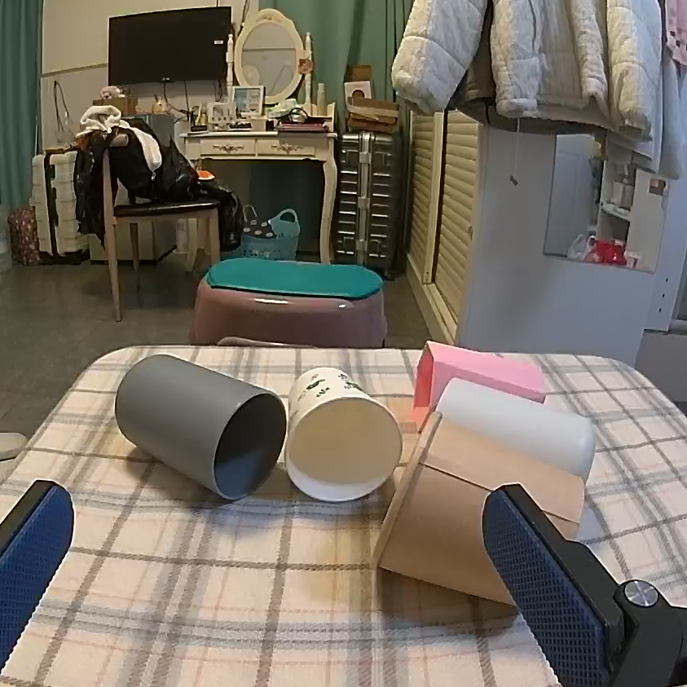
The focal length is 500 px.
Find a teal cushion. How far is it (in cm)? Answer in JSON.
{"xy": [295, 279], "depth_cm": 87.3}
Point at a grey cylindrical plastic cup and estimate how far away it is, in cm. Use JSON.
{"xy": [202, 435], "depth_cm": 28.3}
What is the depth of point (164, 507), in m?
0.298
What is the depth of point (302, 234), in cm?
252.7
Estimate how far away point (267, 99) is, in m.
2.449
